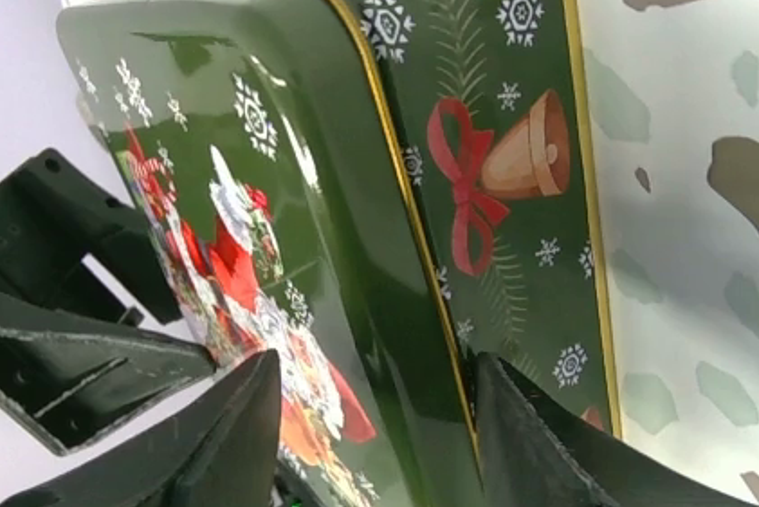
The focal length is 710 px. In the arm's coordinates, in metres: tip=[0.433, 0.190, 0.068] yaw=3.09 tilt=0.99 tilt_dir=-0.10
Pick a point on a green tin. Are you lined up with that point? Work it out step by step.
Green tin: pixel (341, 119)
Going straight down, the gripper lands at: (375, 368)
Offset right in the picture ≈ -0.009 m
Offset up in the picture ≈ 0.058 m
Picture right, in the arm's axes = (cos(yaw), sin(yaw)) = (cos(3.09), sin(3.09)) = (-0.999, 0.052)
Picture up, in the arm's axes = (-sin(yaw), cos(yaw)) = (-0.052, -0.999)
Move = offset right × picture right + offset up × picture up = -0.009 × (-0.999, 0.052) + 0.058 × (-0.052, -0.999) = (0.006, -0.058) m
Goal = tip + move = (0.433, 0.190) + (0.006, -0.058) = (0.439, 0.132) m
Distance to move = √(0.006² + (-0.058)²) = 0.058 m
Lined up (within 0.02 m)? 0.058 ≥ 0.02, so no
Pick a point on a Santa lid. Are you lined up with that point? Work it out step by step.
Santa lid: pixel (229, 195)
Going straight down, the gripper lands at: (375, 368)
Offset right in the picture ≈ -0.043 m
Offset up in the picture ≈ 0.022 m
Picture right, in the arm's axes = (cos(yaw), sin(yaw)) = (cos(3.09), sin(3.09)) = (-0.999, 0.052)
Picture up, in the arm's axes = (-sin(yaw), cos(yaw)) = (-0.052, -0.999)
Move = offset right × picture right + offset up × picture up = -0.043 × (-0.999, 0.052) + 0.022 × (-0.052, -0.999) = (0.042, -0.024) m
Goal = tip + move = (0.433, 0.190) + (0.042, -0.024) = (0.475, 0.166) m
Distance to move = √(0.042² + (-0.024)²) = 0.048 m
Lined up (within 0.02 m)? 0.048 ≥ 0.02, so no
